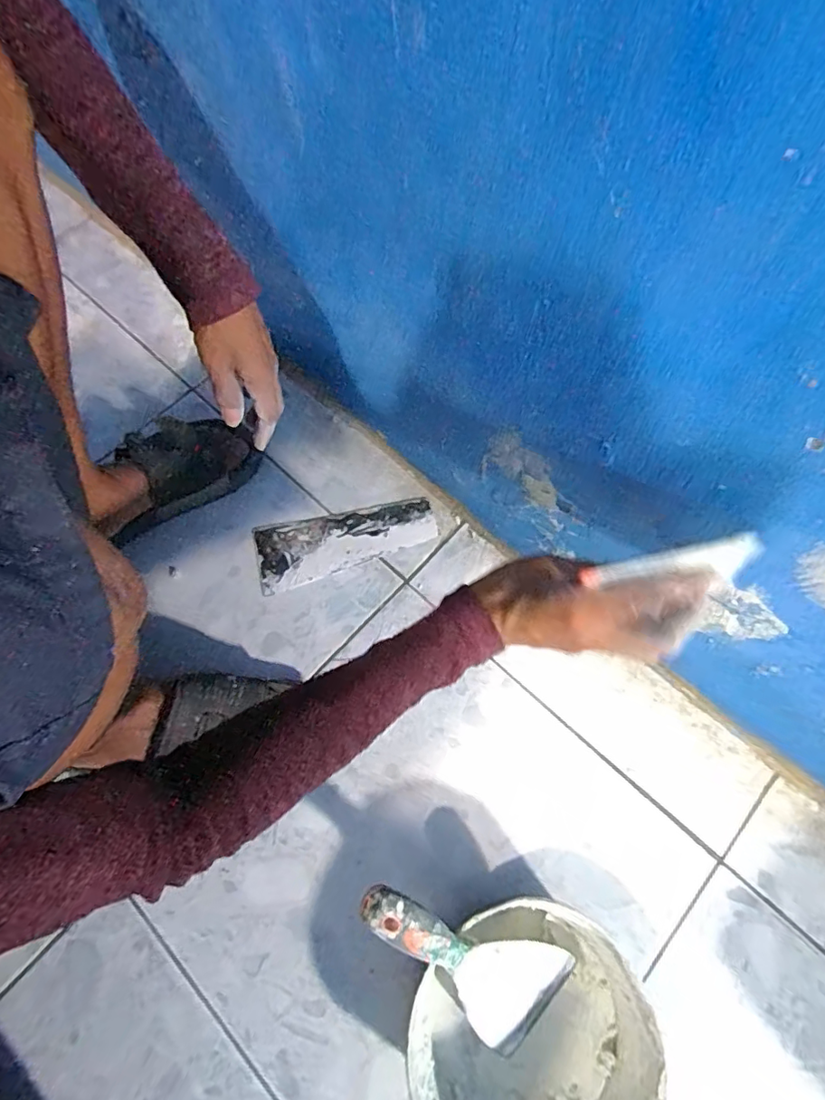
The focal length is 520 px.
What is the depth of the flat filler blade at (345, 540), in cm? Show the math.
Edge pixels: (256, 562), (438, 527)
Real size across the line of sight ~ 21.9 cm
Size in pixels = sqrt((438 - 256)**2 + (562 - 527)**2) = 185 px
Distance from the camera = focal length * real size / size in pixels = 520 * 21.9 / 185 = 61.6 cm
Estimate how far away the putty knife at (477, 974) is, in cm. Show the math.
Edge pixels: (367, 889), (540, 1015)
Real size across the line of sight ~ 16.7 cm
Size in pixels = sqrt((540 - 367)**2 + (1015 - 889)**2) = 214 px
Distance from the camera = focal length * real size / size in pixels = 520 * 16.7 / 214 = 40.6 cm
